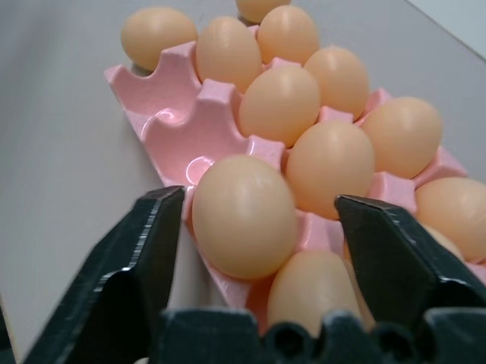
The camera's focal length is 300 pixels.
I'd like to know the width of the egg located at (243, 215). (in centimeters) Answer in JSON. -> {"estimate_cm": 3.7}
